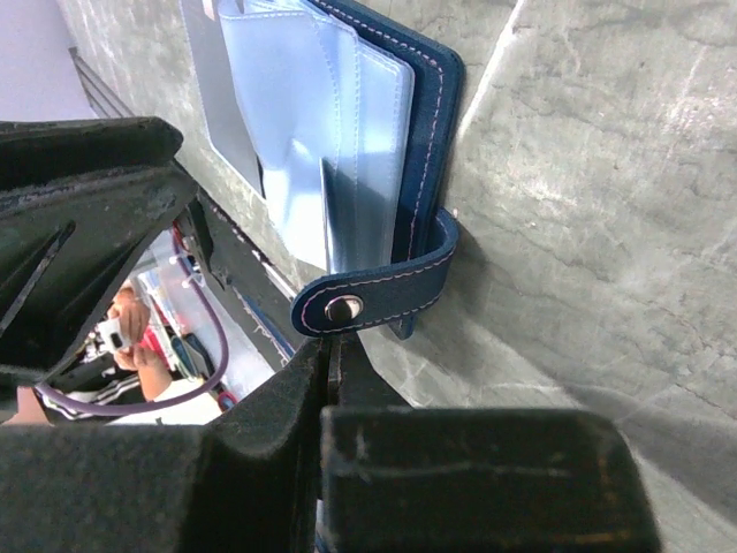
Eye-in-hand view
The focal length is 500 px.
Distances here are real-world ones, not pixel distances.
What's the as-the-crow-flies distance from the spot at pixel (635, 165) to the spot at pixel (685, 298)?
I get 2.6 centimetres.
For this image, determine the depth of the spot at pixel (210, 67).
Estimated at 23.7 centimetres.
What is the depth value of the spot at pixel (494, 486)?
The spot at pixel (494, 486) sits about 3.2 centimetres away.
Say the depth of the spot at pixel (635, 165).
The camera is 8.8 centimetres from the spot at pixel (635, 165).
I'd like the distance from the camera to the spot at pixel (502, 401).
The depth is 15.4 centimetres.
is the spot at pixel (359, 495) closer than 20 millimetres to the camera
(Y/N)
N
